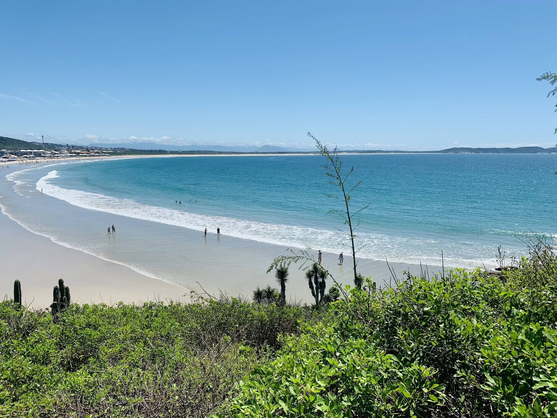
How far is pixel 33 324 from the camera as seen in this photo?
8711 mm

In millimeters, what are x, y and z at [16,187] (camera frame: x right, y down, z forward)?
(-45831, -3700, 59188)

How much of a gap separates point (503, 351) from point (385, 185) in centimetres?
7149

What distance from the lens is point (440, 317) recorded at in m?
3.70

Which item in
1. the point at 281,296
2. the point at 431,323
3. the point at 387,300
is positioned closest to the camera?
the point at 431,323

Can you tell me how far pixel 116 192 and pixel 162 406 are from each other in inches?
2421

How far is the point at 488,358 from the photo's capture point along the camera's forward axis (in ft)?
9.36

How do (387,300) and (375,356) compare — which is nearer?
(375,356)

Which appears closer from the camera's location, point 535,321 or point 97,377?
point 535,321

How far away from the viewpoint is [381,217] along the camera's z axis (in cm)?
3838

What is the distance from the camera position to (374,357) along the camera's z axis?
3.41m

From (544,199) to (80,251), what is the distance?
59.7 m

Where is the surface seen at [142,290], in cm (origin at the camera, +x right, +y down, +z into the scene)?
(-768, 460, 1903)

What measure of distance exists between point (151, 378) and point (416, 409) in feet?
12.5

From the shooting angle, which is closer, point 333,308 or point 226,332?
point 333,308

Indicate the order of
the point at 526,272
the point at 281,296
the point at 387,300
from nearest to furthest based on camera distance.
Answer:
1. the point at 387,300
2. the point at 526,272
3. the point at 281,296

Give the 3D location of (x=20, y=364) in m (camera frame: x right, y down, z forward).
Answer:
(-4.53, 2.72, 5.93)

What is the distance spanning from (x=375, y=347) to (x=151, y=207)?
4512 cm

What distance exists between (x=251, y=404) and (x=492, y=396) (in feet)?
6.59

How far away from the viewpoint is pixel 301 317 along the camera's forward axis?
10336 mm

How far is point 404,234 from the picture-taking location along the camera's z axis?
101 feet

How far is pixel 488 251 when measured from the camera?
2519 cm

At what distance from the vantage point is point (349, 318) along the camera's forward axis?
15.3 ft
